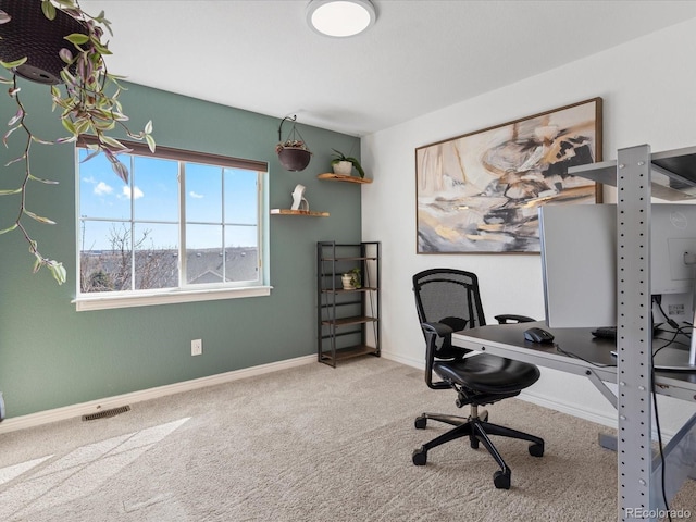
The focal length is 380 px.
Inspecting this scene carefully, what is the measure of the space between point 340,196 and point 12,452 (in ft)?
10.3

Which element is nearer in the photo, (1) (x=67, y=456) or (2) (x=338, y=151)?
(1) (x=67, y=456)

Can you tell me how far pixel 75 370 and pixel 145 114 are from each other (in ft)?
6.21

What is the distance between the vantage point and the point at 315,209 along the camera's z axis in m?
3.84

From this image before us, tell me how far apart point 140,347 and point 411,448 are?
2.10m

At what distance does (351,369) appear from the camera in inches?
140

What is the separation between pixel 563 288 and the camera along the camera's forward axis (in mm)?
1124

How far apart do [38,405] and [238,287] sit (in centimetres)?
156

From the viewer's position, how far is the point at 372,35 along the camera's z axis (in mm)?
2188

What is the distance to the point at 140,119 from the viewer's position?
9.24ft

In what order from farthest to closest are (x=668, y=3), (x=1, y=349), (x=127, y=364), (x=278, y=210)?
(x=278, y=210) → (x=127, y=364) → (x=1, y=349) → (x=668, y=3)

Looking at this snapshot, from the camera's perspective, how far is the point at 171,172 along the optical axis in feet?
10.1

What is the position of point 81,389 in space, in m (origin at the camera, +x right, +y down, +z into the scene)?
(-1.85, 0.89, 2.64)

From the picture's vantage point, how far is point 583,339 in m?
1.42

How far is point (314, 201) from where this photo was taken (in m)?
3.82

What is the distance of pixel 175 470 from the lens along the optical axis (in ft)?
6.39

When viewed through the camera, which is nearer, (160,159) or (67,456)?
(67,456)

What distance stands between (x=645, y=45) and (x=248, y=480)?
3239mm

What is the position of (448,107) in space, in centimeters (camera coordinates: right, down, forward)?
(87, -134, 331)

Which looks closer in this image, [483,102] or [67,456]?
[67,456]

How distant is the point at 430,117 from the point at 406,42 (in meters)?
1.26

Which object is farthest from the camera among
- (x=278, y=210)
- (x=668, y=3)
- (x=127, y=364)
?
(x=278, y=210)

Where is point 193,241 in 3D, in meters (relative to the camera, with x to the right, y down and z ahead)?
(-1.30, -0.16, 3.19)
